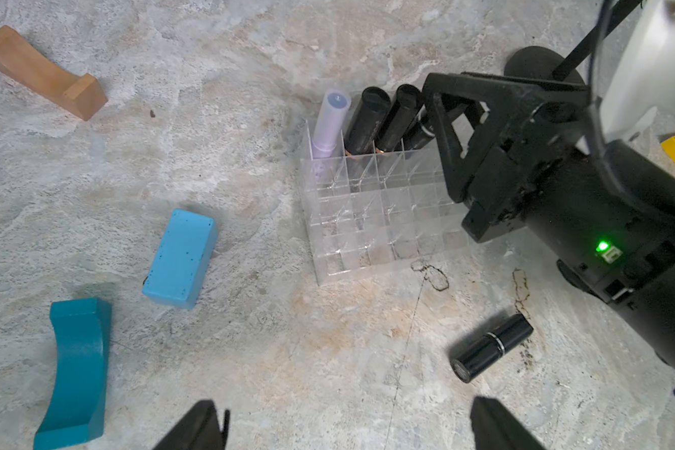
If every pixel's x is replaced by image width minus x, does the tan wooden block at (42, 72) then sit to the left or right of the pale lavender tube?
right

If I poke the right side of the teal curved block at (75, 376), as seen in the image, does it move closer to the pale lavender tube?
no

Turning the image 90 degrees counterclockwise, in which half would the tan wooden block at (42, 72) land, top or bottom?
bottom

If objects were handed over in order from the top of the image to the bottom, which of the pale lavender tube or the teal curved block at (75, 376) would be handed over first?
the pale lavender tube

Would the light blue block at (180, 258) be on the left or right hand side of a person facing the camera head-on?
right

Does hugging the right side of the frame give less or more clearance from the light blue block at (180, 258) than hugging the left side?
more

